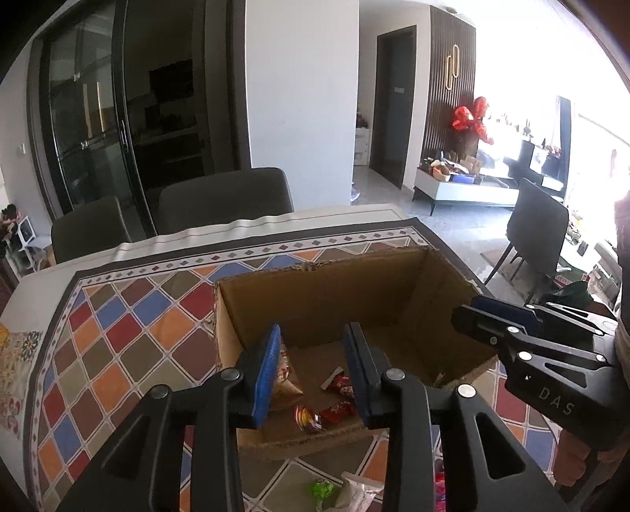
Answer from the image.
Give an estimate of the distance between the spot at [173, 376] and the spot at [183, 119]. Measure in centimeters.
336.9cm
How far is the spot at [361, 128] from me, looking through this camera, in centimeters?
297.7cm
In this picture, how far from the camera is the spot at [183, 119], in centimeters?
242.4cm
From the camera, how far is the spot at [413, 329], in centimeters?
30.7cm
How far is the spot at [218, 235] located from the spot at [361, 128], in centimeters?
321.2cm
